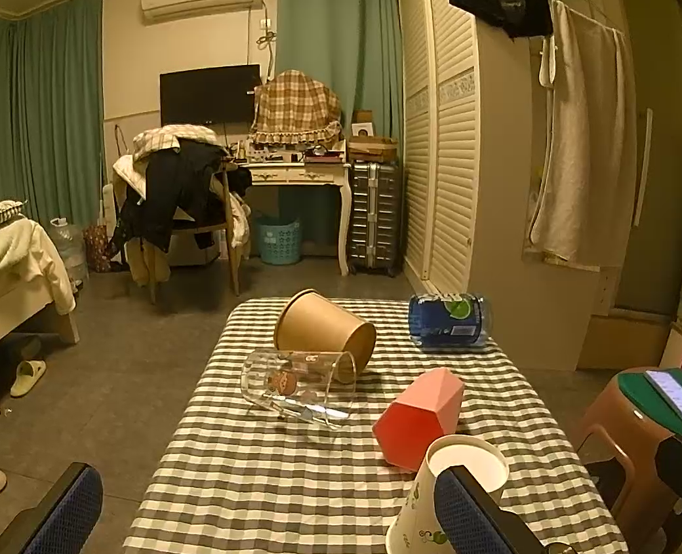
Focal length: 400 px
How far apart are the spot at (560, 195) and the spot at (143, 348) in real space, point to point in metres? 1.75
How far apart are the spot at (205, 29) and the spot at (23, 88) in real space, point to point in metres? 1.77
How far apart are the spot at (390, 389) and the spot at (176, 117) in real space, point to point in metres? 2.82
Estimate the distance between the camera and the spot at (307, 278). Answer in metres. 2.48
Compute the depth of the spot at (23, 88) in camera coordinates. Answer in metres. 2.50
Which object lies further away from the lens, the spot at (176, 117) or the spot at (560, 195)? spot at (176, 117)
